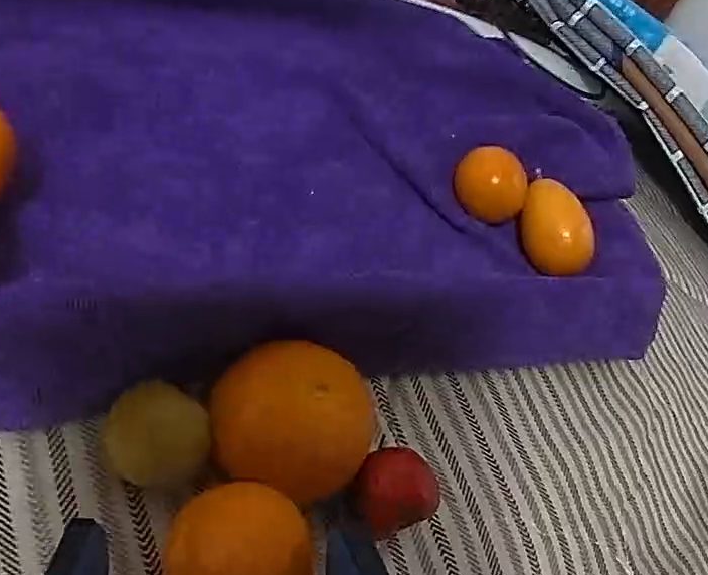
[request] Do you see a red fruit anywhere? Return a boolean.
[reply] true
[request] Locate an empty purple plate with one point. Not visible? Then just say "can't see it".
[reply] can't see it
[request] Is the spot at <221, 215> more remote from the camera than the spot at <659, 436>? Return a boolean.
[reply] false
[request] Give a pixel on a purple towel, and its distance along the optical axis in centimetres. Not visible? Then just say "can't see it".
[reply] <187, 104>, 22.9 cm
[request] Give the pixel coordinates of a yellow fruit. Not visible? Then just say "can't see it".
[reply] <157, 435>
